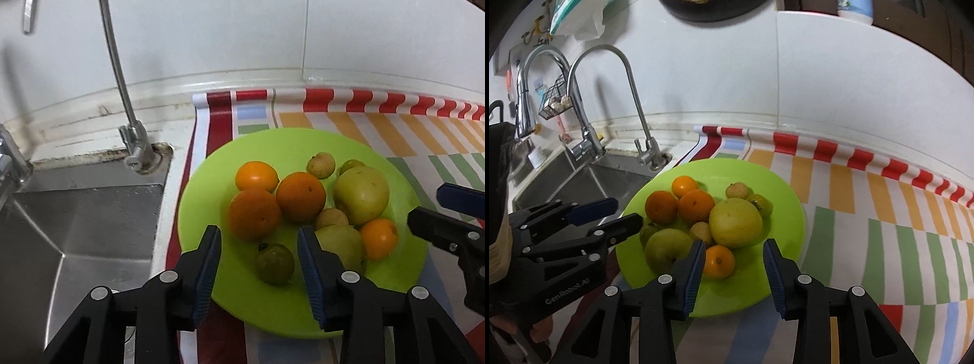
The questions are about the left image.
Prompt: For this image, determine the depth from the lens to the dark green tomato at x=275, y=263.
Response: approximately 14.9 cm

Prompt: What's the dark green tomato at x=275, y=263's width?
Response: approximately 2.8 cm

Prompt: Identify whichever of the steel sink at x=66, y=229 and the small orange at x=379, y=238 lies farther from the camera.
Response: the steel sink

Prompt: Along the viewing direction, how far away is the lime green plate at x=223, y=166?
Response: approximately 23.3 cm

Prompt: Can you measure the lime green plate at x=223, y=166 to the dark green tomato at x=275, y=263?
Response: approximately 11.6 cm

